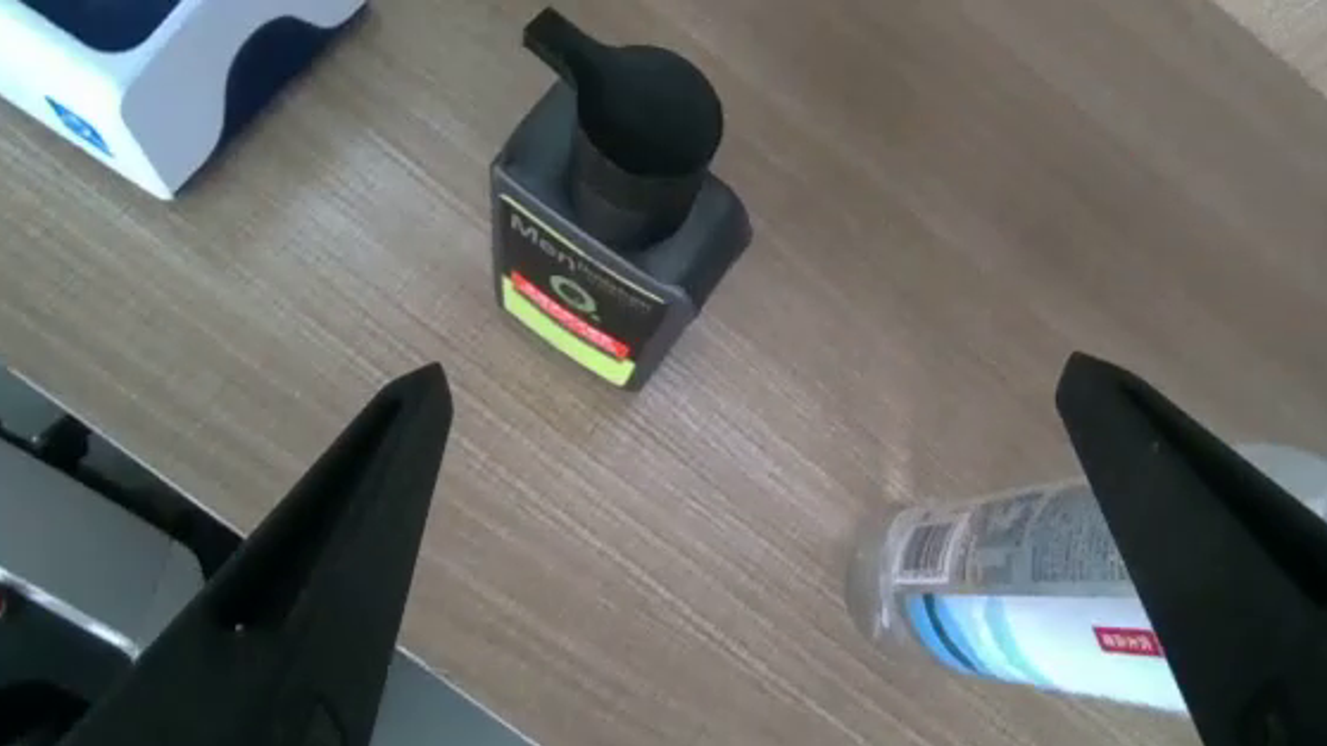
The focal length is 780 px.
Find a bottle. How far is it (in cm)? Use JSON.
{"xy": [621, 226], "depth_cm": 18.7}
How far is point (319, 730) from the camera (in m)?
0.08
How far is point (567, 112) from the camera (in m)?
0.20
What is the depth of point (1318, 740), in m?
0.07
